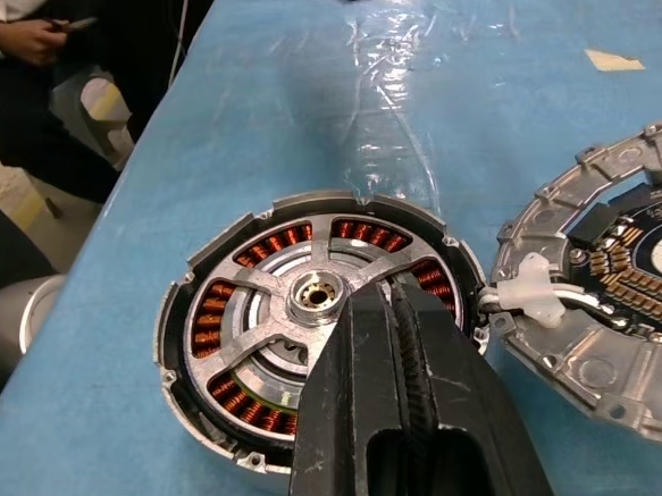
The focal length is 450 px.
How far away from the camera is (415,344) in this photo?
0.241 ft

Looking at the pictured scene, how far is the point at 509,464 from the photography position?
5.6 cm

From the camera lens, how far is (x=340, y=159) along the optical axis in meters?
0.239

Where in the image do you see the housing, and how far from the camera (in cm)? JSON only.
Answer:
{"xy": [177, 324], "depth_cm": 13.9}

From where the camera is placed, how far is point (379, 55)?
309 millimetres

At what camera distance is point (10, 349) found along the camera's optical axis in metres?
0.275

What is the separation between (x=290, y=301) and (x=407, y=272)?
0.125 feet

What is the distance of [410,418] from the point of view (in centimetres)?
6.4

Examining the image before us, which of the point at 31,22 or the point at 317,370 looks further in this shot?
the point at 31,22

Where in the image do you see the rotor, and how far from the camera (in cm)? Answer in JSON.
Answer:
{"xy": [308, 295], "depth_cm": 14.0}

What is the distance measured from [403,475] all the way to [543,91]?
257 mm

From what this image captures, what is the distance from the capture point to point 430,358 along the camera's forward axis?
0.069m

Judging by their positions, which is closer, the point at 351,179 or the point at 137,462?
the point at 137,462

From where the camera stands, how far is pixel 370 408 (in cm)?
6.1

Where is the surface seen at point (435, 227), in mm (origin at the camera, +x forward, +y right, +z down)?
(151, 35, -7)

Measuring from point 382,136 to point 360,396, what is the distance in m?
0.204

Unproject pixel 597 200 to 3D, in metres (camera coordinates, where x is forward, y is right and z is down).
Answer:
(0.136, 0.082, -0.015)

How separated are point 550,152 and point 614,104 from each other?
5.7 cm
